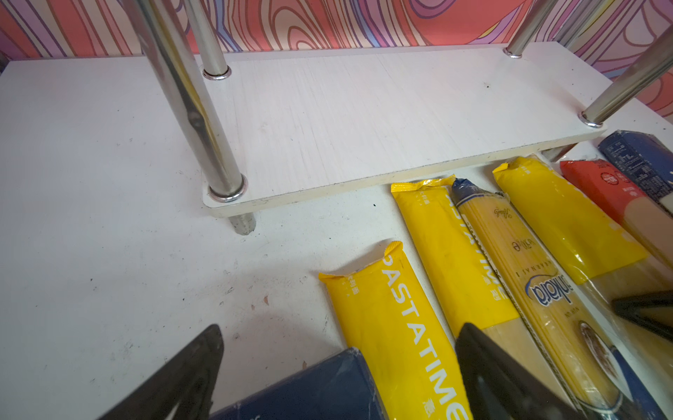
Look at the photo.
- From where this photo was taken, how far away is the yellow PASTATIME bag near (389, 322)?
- around 19.5 cm
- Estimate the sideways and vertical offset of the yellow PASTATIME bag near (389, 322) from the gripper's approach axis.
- right 4.3 cm, down 8.1 cm
